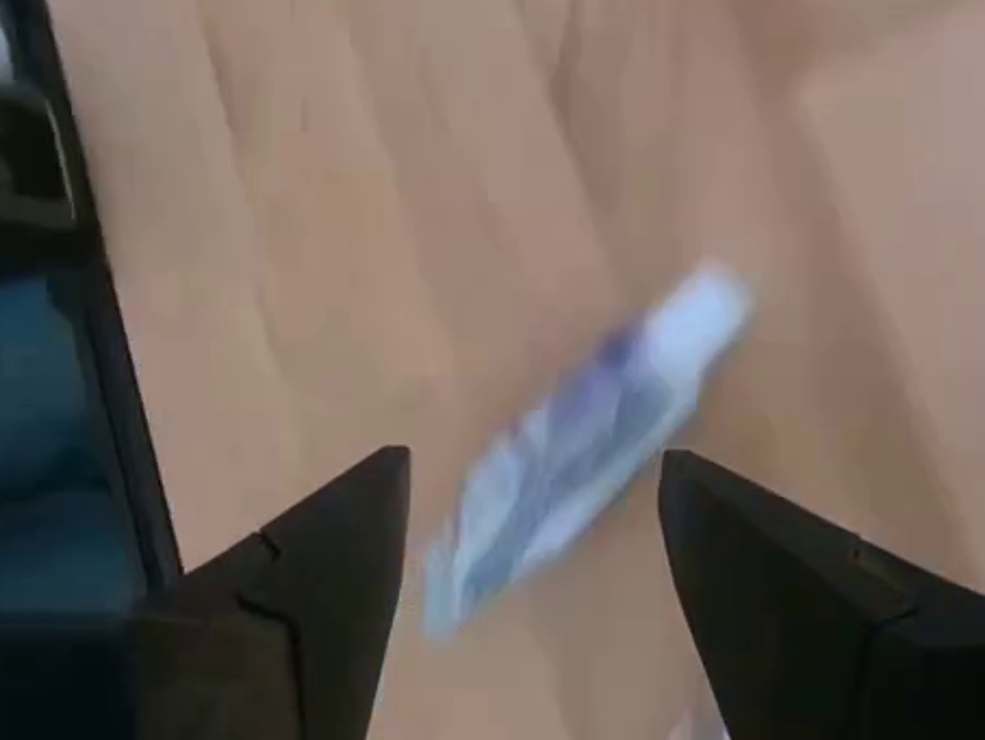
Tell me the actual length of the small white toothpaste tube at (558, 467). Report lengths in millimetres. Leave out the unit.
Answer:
112
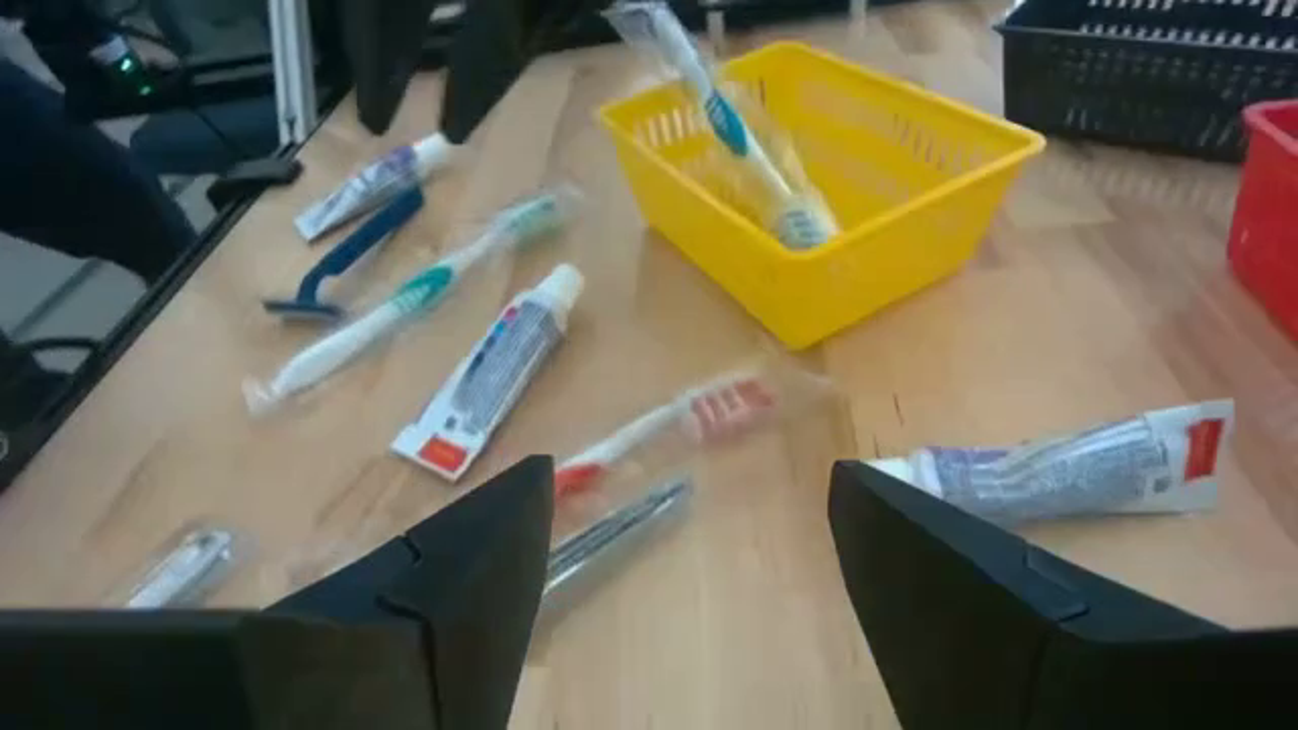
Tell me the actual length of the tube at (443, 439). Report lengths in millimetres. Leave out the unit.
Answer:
103
